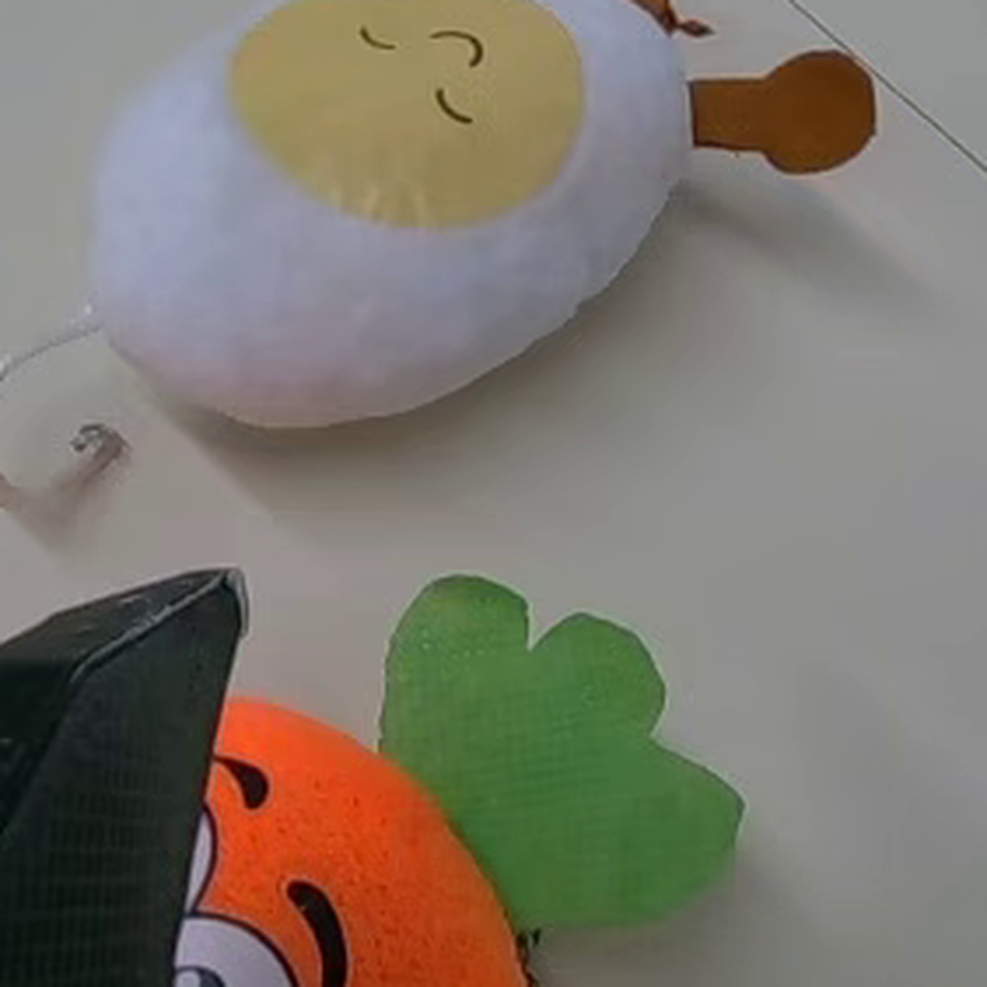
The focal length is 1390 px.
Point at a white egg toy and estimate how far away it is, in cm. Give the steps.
Pixel: (379, 187)
Edge pixels: (260, 10), (477, 377)
Size in pixels = sqrt((477 - 260)^2 + (377 - 10)^2) = 426 px
True size: about 6.3 cm
Distance = focal length * true size / size in pixels = 1390 * 6.3 / 426 = 20.6 cm
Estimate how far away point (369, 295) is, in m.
0.19
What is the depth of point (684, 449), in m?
0.22
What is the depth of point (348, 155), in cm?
19.2
